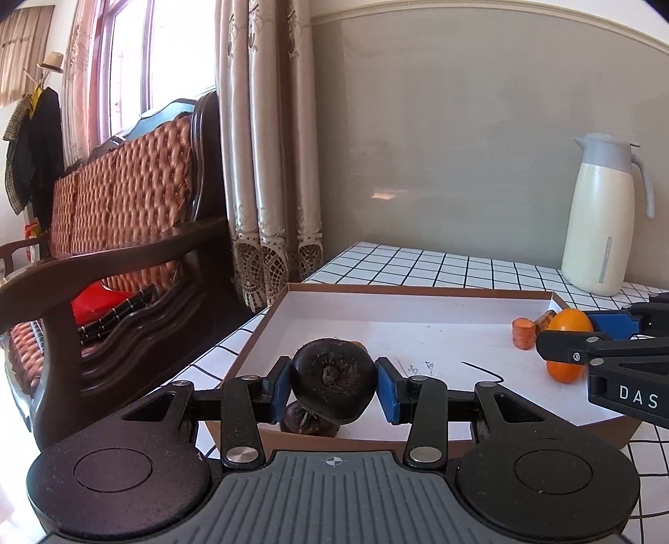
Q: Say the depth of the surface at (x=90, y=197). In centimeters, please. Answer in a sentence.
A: The range from the camera to the surface at (x=90, y=197) is 95.6 cm.
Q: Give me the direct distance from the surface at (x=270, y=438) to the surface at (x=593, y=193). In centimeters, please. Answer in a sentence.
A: The straight-line distance between the surface at (x=270, y=438) and the surface at (x=593, y=193) is 55.0 cm.
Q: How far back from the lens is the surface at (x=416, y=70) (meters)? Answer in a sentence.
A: In camera coordinates, the surface at (x=416, y=70) has a depth of 0.508 m.
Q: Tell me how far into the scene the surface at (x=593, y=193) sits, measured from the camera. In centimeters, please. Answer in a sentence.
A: Along the camera's viewing axis, the surface at (x=593, y=193) is 35.7 cm out.
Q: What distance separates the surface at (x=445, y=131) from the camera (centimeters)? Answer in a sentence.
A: Relative to the camera, the surface at (x=445, y=131) sits at a depth of 53.7 cm.
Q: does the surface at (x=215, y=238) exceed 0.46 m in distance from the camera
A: Yes.
